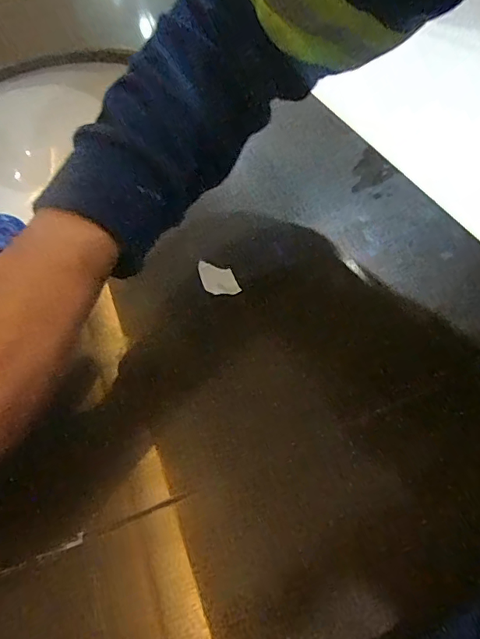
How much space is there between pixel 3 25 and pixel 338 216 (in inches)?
40.25

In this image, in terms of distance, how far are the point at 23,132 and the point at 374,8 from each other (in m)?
0.628

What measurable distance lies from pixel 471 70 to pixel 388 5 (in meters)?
0.420

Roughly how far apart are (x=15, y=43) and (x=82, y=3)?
0.191 m

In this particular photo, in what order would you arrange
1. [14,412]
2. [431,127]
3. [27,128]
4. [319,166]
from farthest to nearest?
[27,128] > [431,127] > [319,166] > [14,412]

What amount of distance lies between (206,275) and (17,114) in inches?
21.33

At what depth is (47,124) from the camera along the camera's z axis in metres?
0.723

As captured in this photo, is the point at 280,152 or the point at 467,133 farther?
the point at 467,133

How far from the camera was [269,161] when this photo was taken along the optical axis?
438 millimetres

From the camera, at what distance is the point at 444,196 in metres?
0.713

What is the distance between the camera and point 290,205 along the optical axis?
40.2cm

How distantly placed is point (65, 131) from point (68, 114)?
28 millimetres

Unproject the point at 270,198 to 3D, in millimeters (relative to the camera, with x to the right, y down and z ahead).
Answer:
(27, -110, 410)

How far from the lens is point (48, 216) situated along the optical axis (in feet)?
0.765

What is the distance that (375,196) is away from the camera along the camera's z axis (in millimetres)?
406

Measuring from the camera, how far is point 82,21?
1.101 metres

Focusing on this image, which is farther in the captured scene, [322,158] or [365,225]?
[322,158]

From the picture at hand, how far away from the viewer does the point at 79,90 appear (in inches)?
27.80

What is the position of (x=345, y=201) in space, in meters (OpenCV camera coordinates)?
(0.093, -0.105, 0.407)

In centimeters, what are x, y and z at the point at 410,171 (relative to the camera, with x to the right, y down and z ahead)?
(25.2, -22.1, 68.5)

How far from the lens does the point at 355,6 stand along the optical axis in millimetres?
246

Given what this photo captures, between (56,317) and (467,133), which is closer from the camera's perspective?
(56,317)

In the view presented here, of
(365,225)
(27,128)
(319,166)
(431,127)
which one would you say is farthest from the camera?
(27,128)
